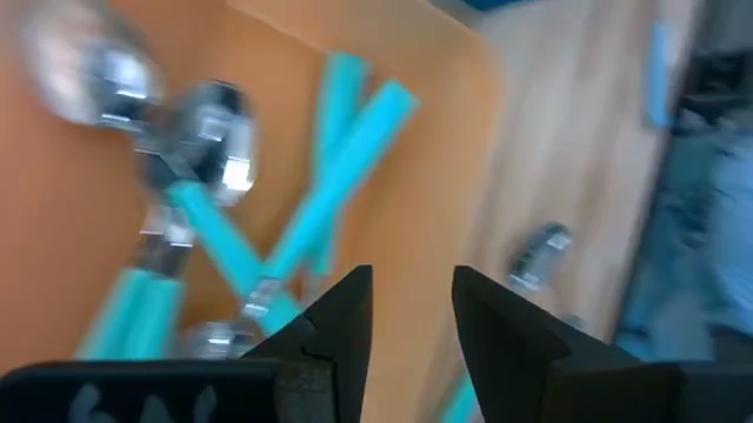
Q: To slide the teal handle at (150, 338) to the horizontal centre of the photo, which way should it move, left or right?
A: right
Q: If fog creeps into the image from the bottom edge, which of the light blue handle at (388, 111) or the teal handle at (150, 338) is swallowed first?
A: the teal handle
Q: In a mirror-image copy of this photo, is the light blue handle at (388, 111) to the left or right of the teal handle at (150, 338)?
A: left
